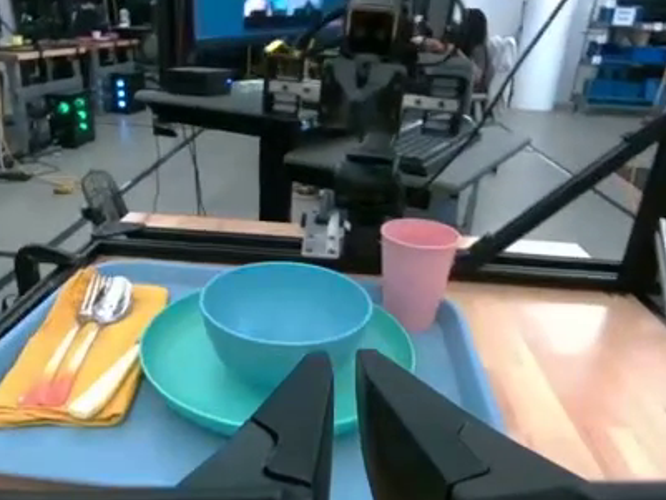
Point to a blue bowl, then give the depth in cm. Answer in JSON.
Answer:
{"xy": [284, 316], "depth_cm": 51.1}

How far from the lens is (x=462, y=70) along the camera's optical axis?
492 millimetres

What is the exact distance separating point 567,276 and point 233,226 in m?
0.485

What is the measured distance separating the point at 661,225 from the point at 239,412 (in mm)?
563

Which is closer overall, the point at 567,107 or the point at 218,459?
the point at 218,459

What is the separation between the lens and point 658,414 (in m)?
0.494

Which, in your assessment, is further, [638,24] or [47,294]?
[638,24]

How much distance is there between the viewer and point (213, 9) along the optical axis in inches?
48.29

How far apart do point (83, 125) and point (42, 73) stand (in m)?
0.495

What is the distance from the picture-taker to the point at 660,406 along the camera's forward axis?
504 mm

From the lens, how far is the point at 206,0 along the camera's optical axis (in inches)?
47.49

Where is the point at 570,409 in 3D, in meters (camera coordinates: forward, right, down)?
(0.490, 0.210, 0.143)

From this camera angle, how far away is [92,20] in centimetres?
454.9

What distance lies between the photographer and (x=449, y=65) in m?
0.498

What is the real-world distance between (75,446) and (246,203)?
278.9cm

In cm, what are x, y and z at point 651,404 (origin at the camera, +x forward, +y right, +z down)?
(50.6, 28.9, 14.1)

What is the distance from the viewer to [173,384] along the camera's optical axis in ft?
1.473

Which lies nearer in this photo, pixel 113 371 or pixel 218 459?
pixel 218 459
